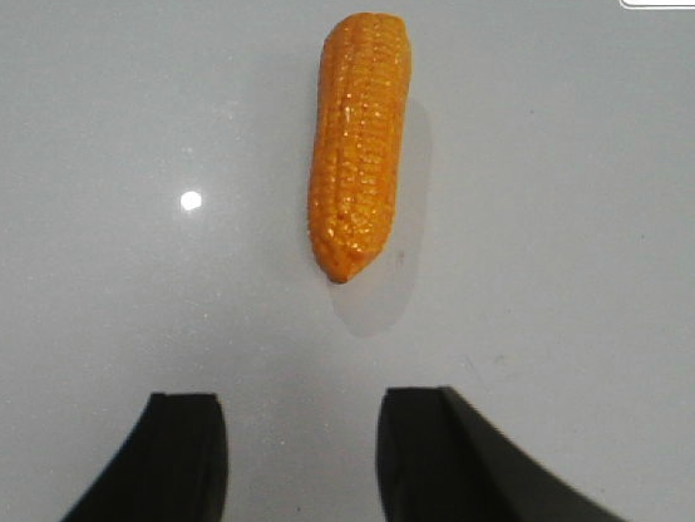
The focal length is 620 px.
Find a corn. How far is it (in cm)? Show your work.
Pixel: (364, 73)
Edge pixels: (314, 143), (398, 152)
Span in the image = sqrt((398 - 314)^2 + (152 - 143)^2) = 84 px
True span ≈ 3.8 cm
Distance = focal length * true span / span in the image = 620 * 3.8 / 84 = 28.0 cm
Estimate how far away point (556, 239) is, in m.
0.29
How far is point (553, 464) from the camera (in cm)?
24.6
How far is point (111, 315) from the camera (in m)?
0.29
